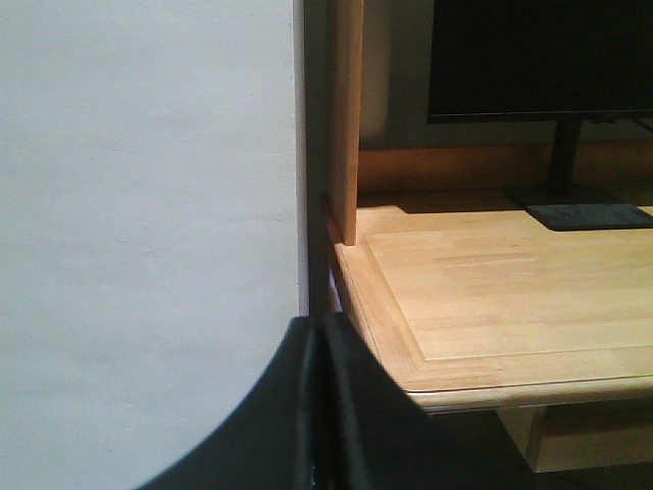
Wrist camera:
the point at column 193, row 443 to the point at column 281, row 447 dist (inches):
33.2
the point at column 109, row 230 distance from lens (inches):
26.9
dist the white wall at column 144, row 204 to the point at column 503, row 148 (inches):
24.6
